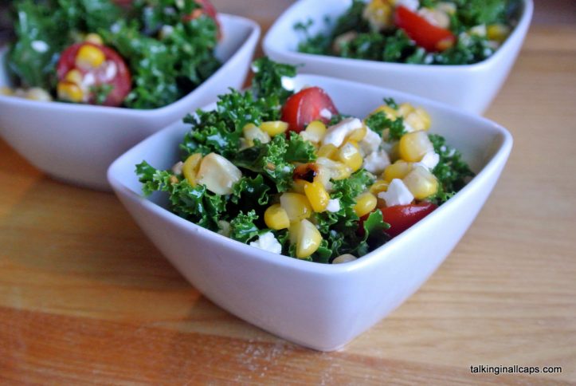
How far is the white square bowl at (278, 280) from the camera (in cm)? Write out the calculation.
Opposite edges: (229, 311), (440, 102)
Actual size: about 8.5 cm
Size in the image = sqrt((440 - 229)^2 + (311 - 102)^2) = 297 px
Focal length: about 1310 px
Distance from the camera = focal length * actual size / size in the image = 1310 * 8.5 / 297 = 37.5 cm
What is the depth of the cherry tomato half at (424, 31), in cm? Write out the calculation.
Opposite edges: (394, 9), (453, 42)
Actual size: about 2.4 cm
Size in the image = sqrt((453 - 394)^2 + (42 - 9)^2) = 68 px
Distance from the camera = focal length * actual size / size in the image = 1310 * 2.4 / 68 = 46.2 cm
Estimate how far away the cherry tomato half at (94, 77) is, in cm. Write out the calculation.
Opposite edges: (56, 73), (130, 73)
Actual size: about 2.6 cm
Size in the image = 130 - 56 = 74 px
Distance from the camera = focal length * actual size / size in the image = 1310 * 2.6 / 74 = 46.0 cm
